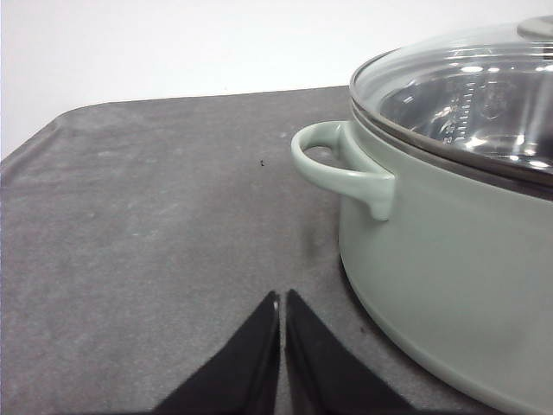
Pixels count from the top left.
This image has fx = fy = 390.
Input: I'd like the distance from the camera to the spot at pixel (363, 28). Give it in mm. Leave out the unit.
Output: 677
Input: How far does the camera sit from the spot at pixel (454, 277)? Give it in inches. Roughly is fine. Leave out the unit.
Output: 7
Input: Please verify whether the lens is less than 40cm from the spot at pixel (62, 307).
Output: Yes
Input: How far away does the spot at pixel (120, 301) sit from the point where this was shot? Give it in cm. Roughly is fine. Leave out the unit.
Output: 30
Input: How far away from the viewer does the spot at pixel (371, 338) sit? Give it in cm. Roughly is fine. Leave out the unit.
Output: 25
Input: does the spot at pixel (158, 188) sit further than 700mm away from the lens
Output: No
